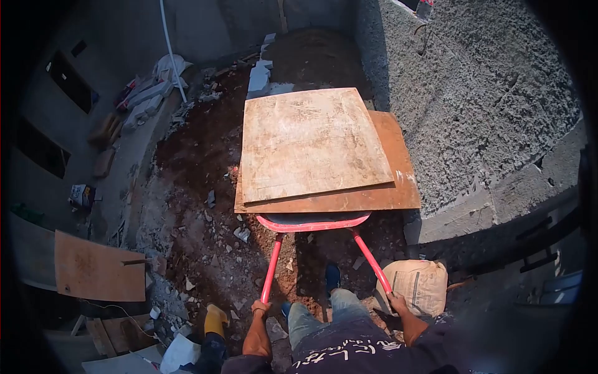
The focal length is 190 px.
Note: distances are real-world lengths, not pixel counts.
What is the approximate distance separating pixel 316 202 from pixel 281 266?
0.696 m

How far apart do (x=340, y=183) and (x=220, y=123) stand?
5.547 ft

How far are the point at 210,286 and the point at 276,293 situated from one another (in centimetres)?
55.7

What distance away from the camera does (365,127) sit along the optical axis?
1073mm

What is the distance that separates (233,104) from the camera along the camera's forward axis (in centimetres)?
204.2

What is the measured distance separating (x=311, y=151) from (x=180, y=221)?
53.85 inches

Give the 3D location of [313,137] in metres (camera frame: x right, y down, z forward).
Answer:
(0.064, -0.310, 1.060)

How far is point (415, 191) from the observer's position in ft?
3.079

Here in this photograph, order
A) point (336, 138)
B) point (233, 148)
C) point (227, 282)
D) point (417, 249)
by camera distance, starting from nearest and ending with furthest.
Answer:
point (336, 138), point (417, 249), point (227, 282), point (233, 148)

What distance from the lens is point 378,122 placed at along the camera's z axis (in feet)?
3.649

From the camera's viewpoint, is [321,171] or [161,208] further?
[161,208]

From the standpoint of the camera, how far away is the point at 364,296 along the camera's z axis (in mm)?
1234

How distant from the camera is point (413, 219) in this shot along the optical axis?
1.106 meters

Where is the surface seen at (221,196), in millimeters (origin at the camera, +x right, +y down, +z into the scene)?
(-678, 40, 1513)

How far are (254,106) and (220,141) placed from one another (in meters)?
0.872

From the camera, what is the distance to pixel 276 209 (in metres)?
0.945

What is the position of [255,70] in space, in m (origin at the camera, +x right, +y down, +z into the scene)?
(-0.546, -1.440, 1.880)

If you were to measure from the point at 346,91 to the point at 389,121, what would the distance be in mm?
371

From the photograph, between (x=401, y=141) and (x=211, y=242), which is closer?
(x=401, y=141)

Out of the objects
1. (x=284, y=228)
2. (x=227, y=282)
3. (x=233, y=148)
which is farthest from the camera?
(x=233, y=148)

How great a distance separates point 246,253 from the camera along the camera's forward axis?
54.90 inches

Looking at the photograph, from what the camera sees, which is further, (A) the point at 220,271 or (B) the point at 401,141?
(A) the point at 220,271

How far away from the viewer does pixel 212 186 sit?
1599 millimetres
